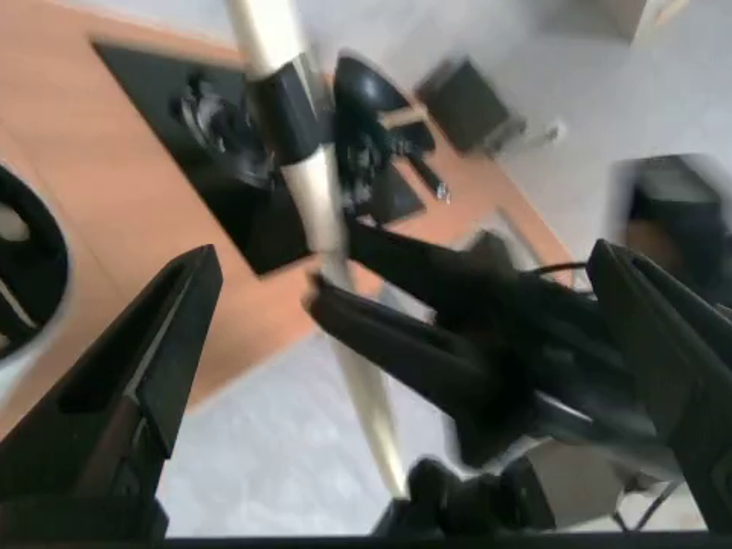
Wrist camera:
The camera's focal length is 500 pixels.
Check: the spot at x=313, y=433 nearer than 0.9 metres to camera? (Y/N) N
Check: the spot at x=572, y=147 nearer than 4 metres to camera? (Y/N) Y
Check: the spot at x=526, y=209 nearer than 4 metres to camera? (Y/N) Y
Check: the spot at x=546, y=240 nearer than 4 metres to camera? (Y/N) Y
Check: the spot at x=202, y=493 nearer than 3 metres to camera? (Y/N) Y
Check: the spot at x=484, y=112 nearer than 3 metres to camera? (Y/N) Y
